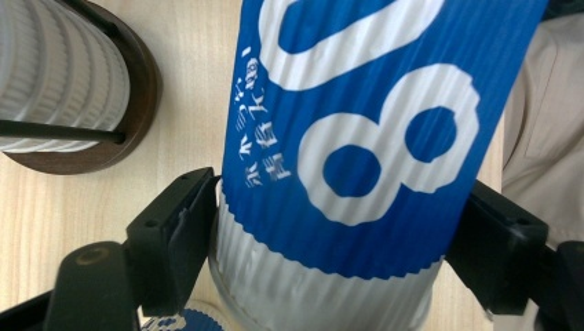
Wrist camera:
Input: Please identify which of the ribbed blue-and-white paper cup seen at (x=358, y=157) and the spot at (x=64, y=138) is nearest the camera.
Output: ribbed blue-and-white paper cup seen at (x=358, y=157)
